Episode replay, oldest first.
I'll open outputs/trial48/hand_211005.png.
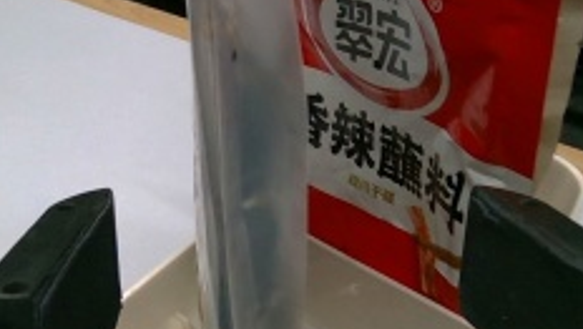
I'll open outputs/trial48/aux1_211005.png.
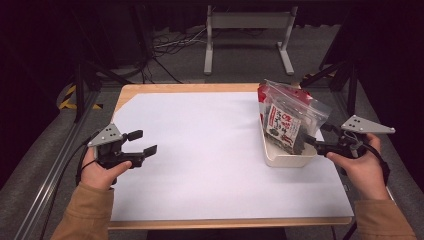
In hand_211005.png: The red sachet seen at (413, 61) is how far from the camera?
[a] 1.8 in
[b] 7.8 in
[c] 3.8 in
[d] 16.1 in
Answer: [b] 7.8 in
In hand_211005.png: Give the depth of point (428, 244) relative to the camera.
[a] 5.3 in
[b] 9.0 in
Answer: [b] 9.0 in
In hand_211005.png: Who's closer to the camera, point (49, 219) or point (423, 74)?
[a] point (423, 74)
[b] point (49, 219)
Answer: [b] point (49, 219)
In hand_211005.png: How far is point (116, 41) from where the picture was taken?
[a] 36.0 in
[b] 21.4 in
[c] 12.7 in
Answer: [b] 21.4 in
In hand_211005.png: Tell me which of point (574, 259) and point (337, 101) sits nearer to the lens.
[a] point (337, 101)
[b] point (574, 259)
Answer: [b] point (574, 259)
